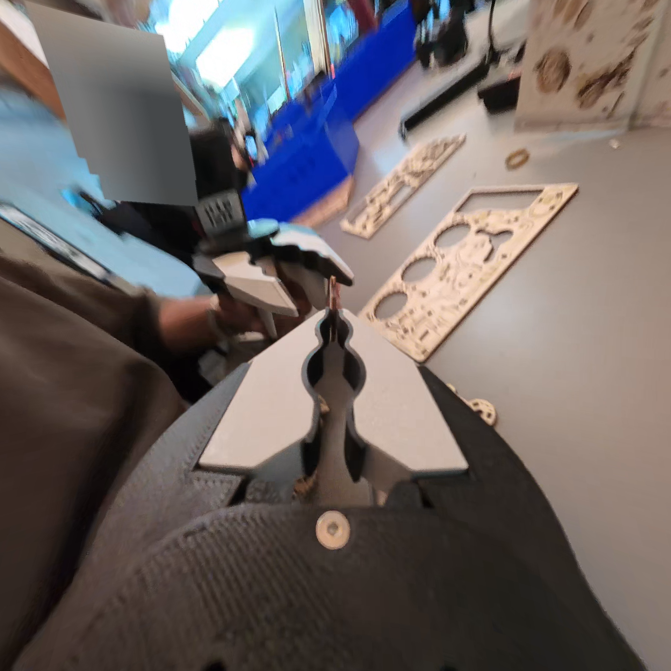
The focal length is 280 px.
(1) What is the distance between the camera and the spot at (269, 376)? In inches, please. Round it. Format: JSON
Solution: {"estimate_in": 4}
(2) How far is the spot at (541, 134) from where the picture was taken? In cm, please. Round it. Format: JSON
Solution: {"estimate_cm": 25}
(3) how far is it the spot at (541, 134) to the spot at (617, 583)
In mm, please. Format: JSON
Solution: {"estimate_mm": 322}
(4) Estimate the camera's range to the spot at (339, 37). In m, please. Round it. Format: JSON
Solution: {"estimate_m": 3.89}
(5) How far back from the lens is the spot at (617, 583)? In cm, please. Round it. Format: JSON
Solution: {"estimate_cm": 10}
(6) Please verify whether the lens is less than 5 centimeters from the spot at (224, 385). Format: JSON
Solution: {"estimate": false}
